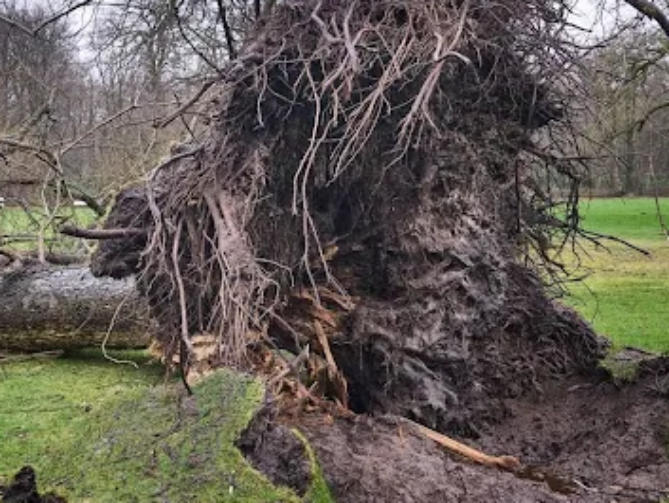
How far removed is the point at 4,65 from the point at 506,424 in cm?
1094

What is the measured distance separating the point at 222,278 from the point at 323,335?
697 millimetres

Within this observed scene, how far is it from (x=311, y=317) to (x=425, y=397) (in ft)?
2.54

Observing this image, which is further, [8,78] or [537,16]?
[8,78]

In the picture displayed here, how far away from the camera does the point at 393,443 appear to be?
14.1 feet

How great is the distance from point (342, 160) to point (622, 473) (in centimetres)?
211

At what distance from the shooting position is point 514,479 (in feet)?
13.6

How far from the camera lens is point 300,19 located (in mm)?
4932

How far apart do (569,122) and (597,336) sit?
4.88 ft

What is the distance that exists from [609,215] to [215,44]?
2714cm

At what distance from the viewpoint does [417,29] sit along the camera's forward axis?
4790mm

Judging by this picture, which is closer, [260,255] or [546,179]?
[260,255]

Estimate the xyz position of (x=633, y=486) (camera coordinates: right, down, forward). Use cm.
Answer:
(133, 106, 419)

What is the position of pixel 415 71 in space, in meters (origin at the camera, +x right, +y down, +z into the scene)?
(0.42, -0.96, 4.73)

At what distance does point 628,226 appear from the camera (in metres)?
27.1

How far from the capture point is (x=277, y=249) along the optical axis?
5.18 metres

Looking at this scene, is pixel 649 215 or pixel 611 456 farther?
pixel 649 215

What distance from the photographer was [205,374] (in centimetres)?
447

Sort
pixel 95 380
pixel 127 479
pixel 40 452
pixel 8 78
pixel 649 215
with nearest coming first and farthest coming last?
1. pixel 127 479
2. pixel 40 452
3. pixel 95 380
4. pixel 8 78
5. pixel 649 215

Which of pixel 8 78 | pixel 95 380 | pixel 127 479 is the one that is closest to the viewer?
pixel 127 479

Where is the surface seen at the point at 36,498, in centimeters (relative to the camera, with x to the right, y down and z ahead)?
(-130, 108, 371)

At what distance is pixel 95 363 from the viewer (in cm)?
768

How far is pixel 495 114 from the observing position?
5435 mm
